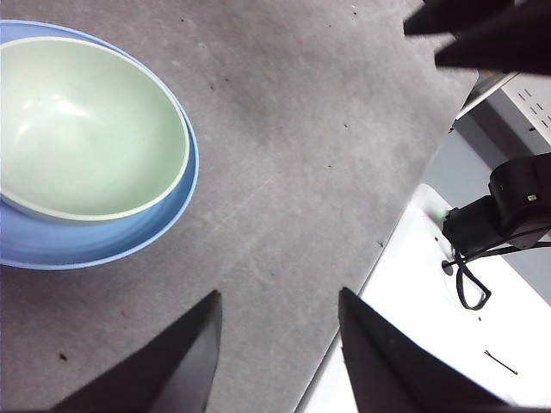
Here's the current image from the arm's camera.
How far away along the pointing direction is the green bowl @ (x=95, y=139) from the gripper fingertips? approx. 19.6 centimetres
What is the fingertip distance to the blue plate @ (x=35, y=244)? approx. 18.6 centimetres
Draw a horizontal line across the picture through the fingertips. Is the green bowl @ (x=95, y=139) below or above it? above
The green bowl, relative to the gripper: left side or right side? left
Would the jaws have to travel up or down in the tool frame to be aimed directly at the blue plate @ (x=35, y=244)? down
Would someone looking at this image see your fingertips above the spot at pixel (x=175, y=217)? no
